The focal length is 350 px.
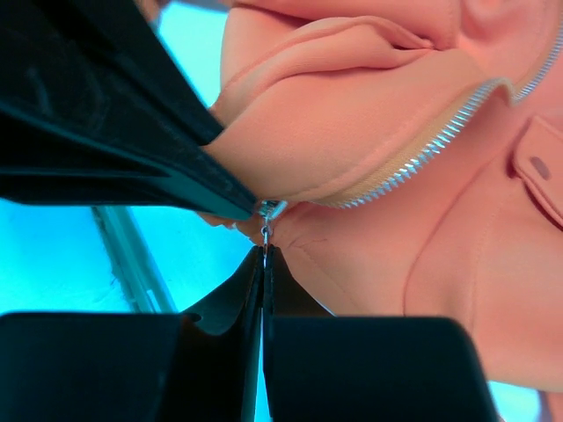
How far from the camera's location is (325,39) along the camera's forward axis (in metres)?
0.13

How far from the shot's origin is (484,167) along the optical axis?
235 mm

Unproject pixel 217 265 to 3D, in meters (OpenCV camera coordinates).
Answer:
(-0.058, 0.045, 0.313)

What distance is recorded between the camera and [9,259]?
1.228 feet

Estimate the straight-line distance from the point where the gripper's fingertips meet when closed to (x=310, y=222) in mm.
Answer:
54

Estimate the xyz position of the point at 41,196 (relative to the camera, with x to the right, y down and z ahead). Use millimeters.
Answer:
(-75, -6, 106)

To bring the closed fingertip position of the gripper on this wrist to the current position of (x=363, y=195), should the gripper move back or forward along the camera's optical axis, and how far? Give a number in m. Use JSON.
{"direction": "back", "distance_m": 0.035}

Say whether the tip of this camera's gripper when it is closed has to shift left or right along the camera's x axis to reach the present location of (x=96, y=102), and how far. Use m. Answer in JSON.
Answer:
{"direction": "left", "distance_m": 0.032}

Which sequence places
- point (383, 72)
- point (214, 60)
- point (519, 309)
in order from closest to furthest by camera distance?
point (383, 72) < point (519, 309) < point (214, 60)

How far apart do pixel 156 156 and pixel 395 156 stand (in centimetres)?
7.1

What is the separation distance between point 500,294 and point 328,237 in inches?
4.10

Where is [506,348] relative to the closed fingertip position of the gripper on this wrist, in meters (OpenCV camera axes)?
(0.130, 0.056, 0.038)

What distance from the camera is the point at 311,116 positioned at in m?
0.12

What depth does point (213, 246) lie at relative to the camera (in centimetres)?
31.7

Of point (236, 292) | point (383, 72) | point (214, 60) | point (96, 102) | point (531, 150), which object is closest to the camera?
point (96, 102)

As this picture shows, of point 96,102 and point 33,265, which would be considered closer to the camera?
point 96,102

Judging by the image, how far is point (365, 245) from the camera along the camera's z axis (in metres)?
0.20

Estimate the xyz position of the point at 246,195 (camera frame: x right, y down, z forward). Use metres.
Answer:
(-0.012, -0.007, 0.118)

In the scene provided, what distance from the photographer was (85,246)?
0.35 m

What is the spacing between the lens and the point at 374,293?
0.20 meters

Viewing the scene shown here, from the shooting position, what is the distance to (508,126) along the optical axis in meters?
0.24

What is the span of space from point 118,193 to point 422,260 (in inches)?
6.84

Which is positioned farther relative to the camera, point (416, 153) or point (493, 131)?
point (493, 131)

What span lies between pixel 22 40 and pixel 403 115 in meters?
0.10

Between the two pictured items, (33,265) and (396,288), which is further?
(33,265)

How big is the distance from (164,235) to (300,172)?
0.25 metres
